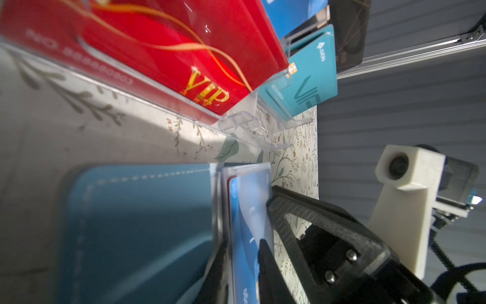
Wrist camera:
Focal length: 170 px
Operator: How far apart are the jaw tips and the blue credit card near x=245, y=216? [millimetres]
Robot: approx 18 millimetres
